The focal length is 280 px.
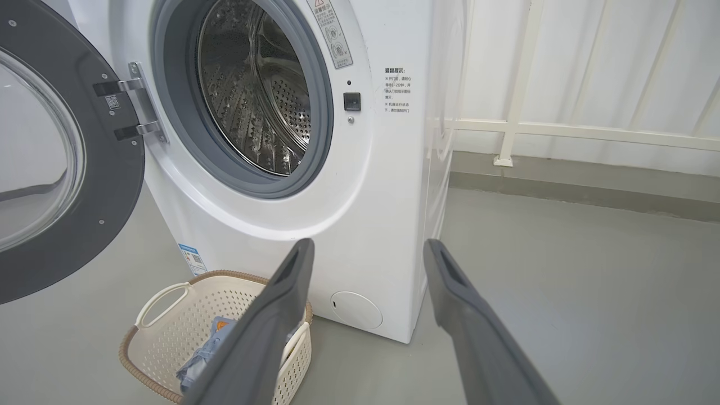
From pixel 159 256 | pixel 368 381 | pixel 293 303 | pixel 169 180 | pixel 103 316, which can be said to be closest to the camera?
pixel 293 303

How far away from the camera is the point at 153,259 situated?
807 mm

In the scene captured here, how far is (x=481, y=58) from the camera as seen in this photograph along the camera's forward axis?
0.923 metres

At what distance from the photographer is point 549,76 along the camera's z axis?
0.880 metres

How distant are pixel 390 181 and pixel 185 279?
65.1 cm

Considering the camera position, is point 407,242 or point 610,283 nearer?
point 407,242

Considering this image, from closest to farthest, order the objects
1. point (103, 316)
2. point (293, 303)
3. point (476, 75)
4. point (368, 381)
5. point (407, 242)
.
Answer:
point (293, 303) < point (407, 242) < point (368, 381) < point (103, 316) < point (476, 75)

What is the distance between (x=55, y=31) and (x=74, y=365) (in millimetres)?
603

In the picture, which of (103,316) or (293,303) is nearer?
(293,303)

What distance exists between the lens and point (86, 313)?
631 millimetres

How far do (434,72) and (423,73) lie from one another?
0.029m

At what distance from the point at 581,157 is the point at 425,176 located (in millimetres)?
1018

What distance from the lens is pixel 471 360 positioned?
0.066 m

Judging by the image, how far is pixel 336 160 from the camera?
387 millimetres

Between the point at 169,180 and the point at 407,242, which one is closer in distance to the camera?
the point at 407,242

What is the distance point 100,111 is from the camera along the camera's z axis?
0.407m

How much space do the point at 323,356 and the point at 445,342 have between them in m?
0.230

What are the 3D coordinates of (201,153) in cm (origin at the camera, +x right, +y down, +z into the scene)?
(-27.5, -8.1, 47.9)

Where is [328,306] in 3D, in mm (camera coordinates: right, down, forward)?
(-59, 202, 527)

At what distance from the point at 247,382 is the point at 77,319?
2.915 feet

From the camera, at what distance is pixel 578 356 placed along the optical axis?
18.61 inches

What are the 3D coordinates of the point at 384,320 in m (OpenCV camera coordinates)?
(0.044, 0.209, 0.481)

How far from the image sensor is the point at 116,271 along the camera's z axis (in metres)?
0.764
